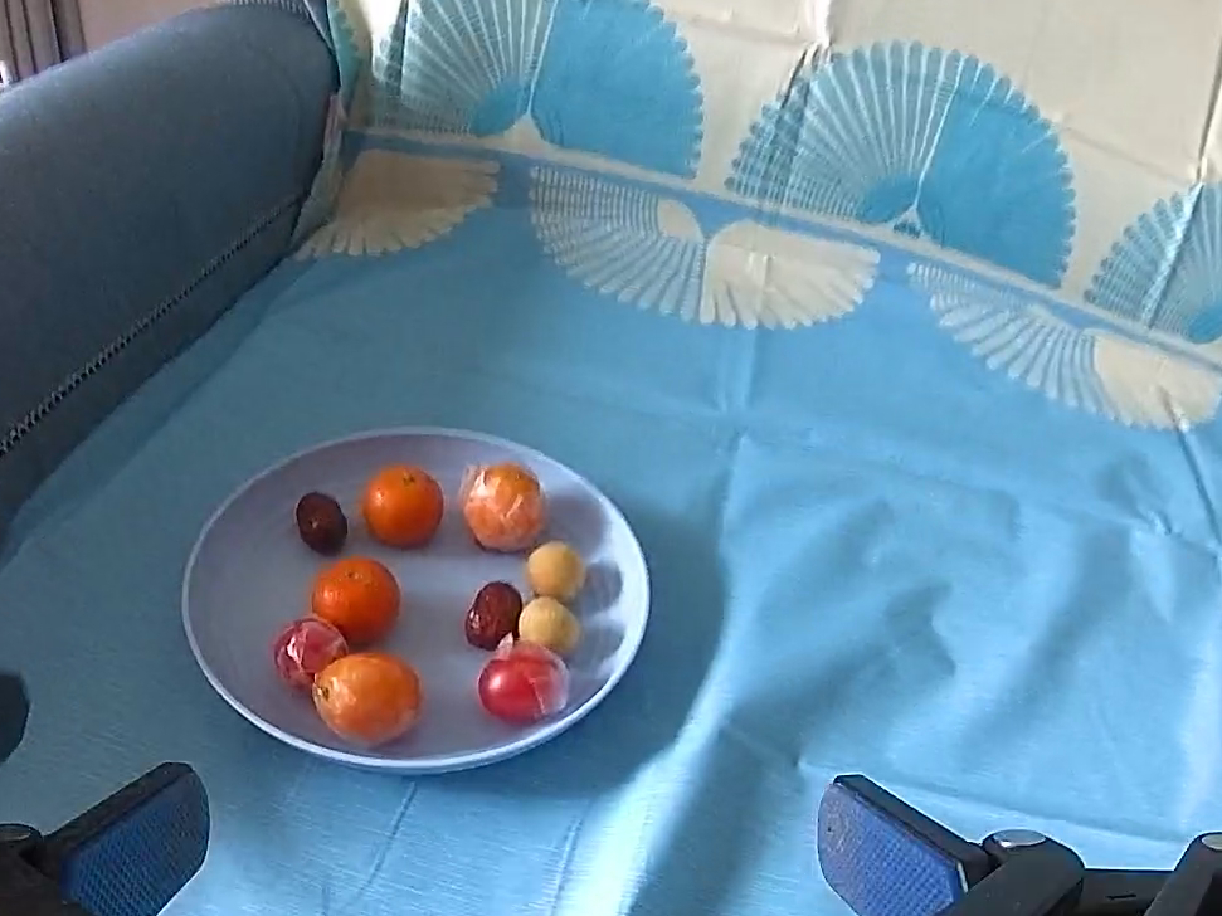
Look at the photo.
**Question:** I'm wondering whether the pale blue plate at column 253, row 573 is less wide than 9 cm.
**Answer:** No

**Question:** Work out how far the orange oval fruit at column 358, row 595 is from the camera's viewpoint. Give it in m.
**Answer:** Approx. 0.365 m

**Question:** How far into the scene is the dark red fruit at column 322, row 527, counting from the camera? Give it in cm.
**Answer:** Approx. 40.4 cm

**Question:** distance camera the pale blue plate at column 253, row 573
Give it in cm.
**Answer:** Approx. 38.8 cm

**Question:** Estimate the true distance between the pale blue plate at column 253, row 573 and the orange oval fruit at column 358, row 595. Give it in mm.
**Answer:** Approx. 55 mm

